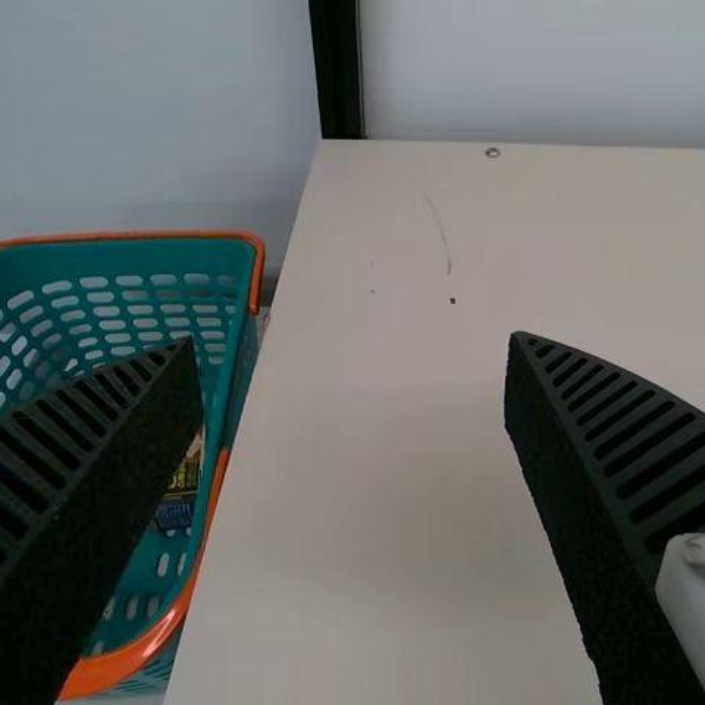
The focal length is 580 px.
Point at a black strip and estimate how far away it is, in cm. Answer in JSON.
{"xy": [347, 113], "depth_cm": 54.4}
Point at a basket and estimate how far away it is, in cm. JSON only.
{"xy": [16, 315], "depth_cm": 51.6}
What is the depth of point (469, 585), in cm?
27.9
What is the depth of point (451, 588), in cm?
27.9
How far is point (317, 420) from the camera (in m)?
0.341
